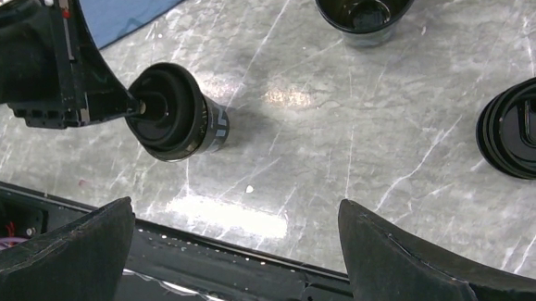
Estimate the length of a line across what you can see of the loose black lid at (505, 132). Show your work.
Actual span ≈ 7.6 cm
Edge pixels: (505, 90), (505, 173)
Apparent span = 173 - 90 = 83 px
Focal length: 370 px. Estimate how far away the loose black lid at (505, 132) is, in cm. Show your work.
Depth = focal length · actual span / apparent span = 370 · 7.6 / 83 = 33.9 cm
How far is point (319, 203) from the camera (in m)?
0.43
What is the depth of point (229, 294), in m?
0.46
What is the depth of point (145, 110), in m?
0.36
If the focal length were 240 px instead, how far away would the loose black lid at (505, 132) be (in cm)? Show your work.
Depth = focal length · actual span / apparent span = 240 · 7.6 / 83 = 22.0 cm
